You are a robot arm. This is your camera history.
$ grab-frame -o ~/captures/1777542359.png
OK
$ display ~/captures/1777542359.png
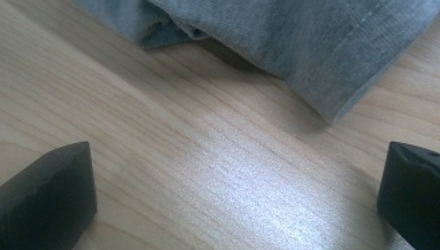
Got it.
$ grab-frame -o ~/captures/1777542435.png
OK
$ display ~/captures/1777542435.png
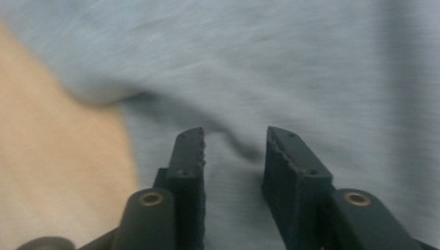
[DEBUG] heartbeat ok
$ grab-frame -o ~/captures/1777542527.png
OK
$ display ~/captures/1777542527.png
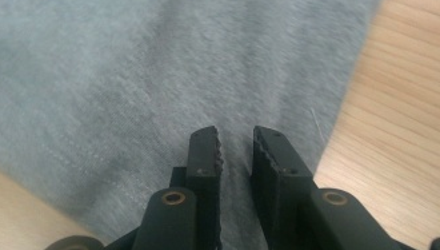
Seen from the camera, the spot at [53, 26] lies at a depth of 13.3 centimetres.
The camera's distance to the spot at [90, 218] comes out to 9.5 centimetres.
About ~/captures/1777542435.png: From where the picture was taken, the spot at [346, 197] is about 7.1 centimetres away.
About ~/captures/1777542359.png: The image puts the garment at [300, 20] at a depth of 9.7 centimetres.
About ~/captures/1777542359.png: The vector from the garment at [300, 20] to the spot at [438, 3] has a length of 3.6 centimetres.
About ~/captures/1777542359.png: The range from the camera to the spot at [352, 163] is 10.4 centimetres.
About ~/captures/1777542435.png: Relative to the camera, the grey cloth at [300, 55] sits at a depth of 15.1 centimetres.
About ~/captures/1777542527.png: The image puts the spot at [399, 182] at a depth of 11.5 centimetres.
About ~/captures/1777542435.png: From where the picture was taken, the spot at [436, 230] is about 9.7 centimetres away.
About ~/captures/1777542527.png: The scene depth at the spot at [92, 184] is 9.8 centimetres.
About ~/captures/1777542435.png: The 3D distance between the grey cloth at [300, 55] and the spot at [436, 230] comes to 9.4 centimetres.
